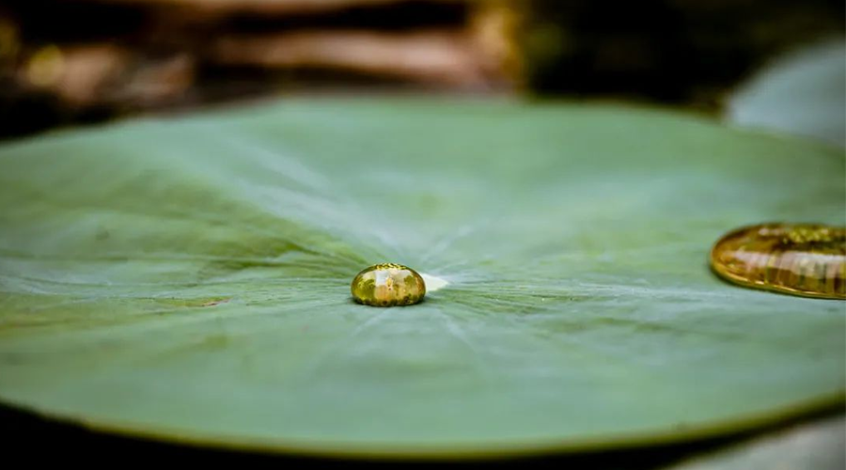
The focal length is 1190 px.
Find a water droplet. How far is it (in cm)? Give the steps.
Location: (388, 286)
Edges: (350, 286), (425, 285)
Span in the image = sqrt((425 - 350)^2 + (286 - 285)^2) = 75 px
Physical span: about 1.1 cm
Depth = focal length * physical span / span in the image = 1190 * 1.1 / 75 = 17.5 cm
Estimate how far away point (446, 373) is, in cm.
15.9
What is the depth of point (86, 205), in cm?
20.2
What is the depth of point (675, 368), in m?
0.160
